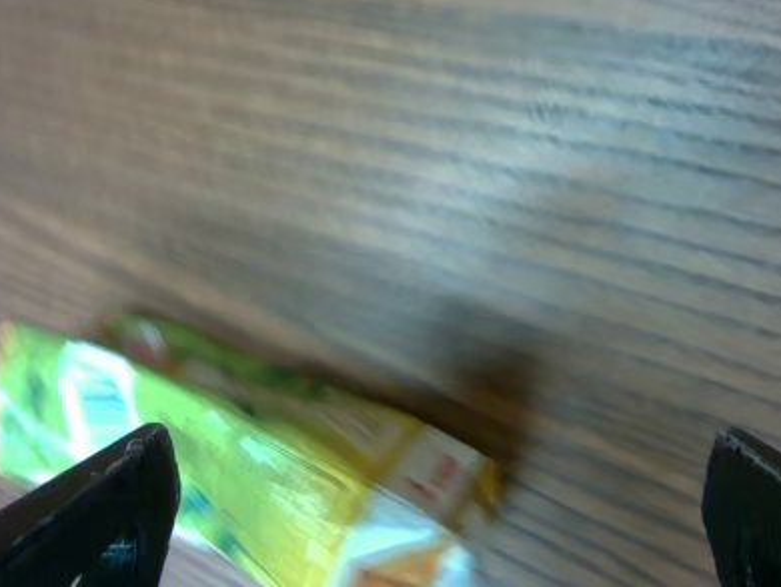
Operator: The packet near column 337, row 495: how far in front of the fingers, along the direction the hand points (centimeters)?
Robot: The gripper's remaining advance to be level with the packet near column 337, row 495 is 4.0 centimeters.
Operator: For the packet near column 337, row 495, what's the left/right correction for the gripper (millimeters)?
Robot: Taken left-right from the claw, the packet near column 337, row 495 is located 23 millimeters left.
